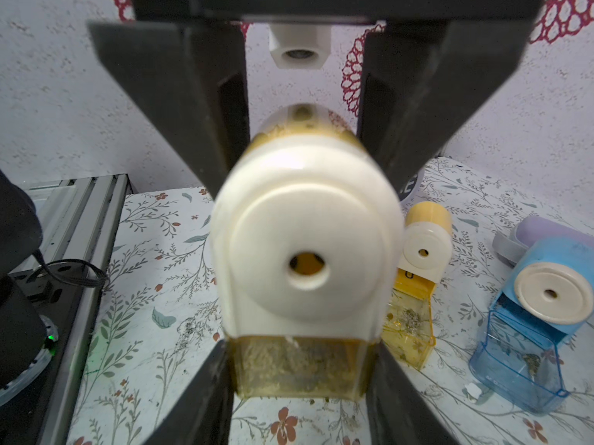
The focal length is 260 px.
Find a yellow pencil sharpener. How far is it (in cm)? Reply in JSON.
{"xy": [409, 339], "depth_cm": 24.0}
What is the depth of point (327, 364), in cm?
7.8
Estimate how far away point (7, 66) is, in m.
0.332
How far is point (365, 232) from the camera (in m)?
0.054
